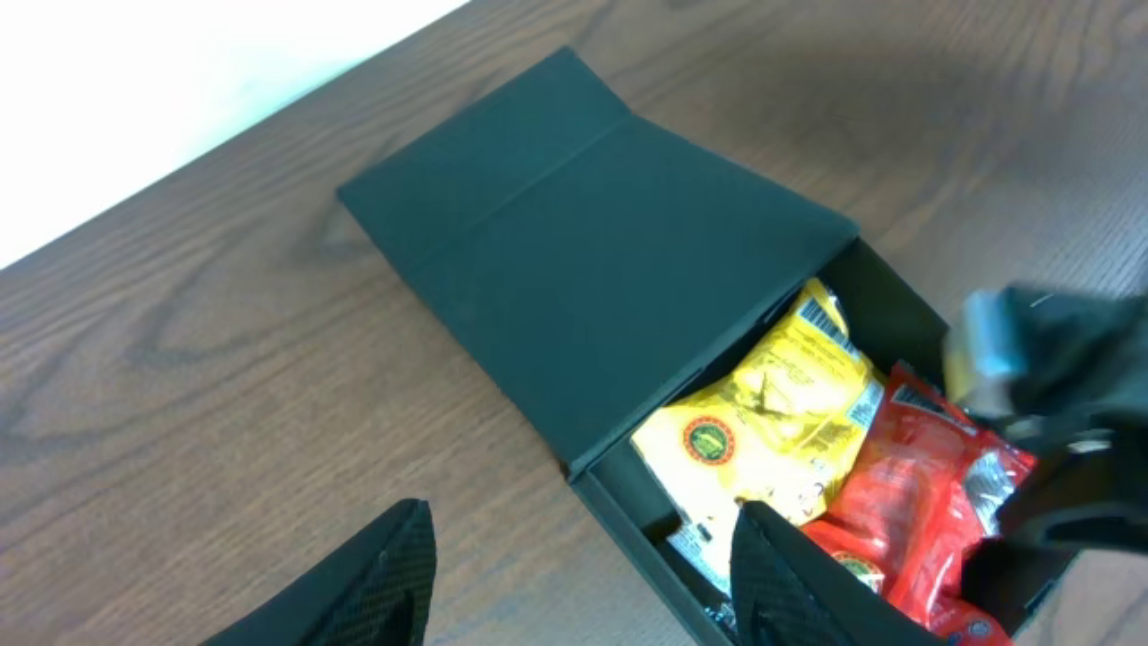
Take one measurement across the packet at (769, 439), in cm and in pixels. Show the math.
True size ~ 8.3 cm
Edges: (719, 381), (825, 505)
Size in pixels = sqrt((825 - 719)**2 + (505 - 381)**2) = 163 px
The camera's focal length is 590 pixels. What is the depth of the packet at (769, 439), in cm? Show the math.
Distance = focal length * true size / size in pixels = 590 * 8.3 / 163 = 30.0 cm
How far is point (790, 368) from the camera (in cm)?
32.4
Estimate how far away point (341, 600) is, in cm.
6.2
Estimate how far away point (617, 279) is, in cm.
32.1
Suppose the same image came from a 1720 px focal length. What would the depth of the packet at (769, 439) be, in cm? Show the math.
Distance = focal length * true size / size in pixels = 1720 * 8.3 / 163 = 87.6 cm
